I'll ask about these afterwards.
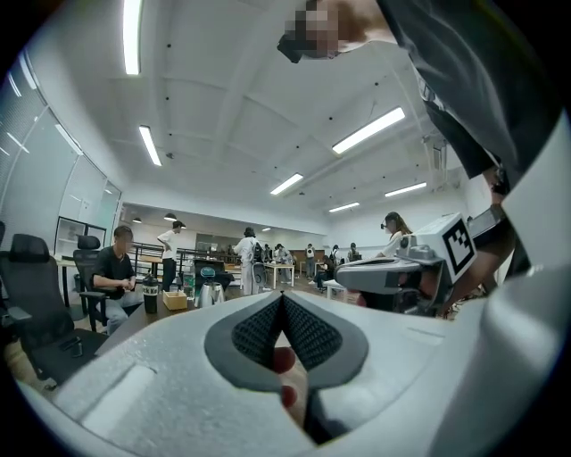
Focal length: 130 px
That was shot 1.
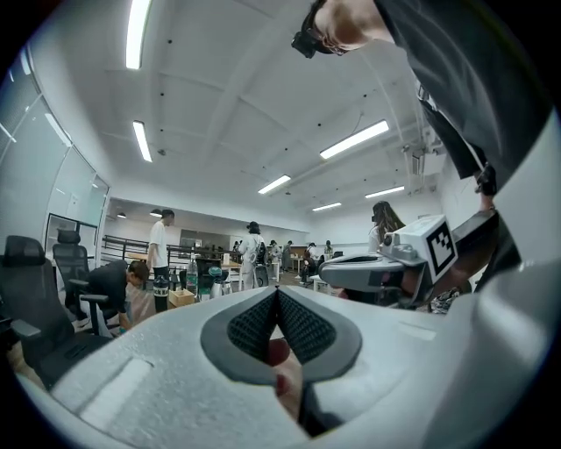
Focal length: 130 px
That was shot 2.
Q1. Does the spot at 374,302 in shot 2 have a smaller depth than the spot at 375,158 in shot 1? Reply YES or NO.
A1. YES

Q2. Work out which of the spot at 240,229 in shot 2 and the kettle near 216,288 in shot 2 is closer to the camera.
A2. The kettle near 216,288 in shot 2

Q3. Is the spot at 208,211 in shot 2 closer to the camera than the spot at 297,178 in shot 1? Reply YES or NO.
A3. NO

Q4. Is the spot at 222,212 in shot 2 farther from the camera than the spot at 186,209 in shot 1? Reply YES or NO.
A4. YES

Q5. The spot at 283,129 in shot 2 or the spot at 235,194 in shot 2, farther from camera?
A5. The spot at 235,194 in shot 2

